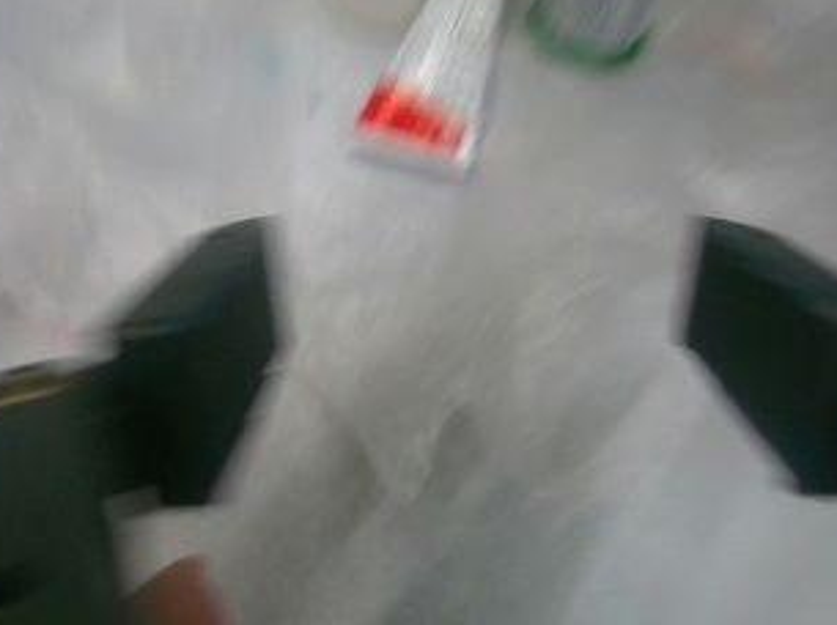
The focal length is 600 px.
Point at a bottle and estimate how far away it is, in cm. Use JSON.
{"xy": [591, 9], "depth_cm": 18.3}
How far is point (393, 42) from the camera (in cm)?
17.9
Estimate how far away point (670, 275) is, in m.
0.150
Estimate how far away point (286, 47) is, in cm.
17.4
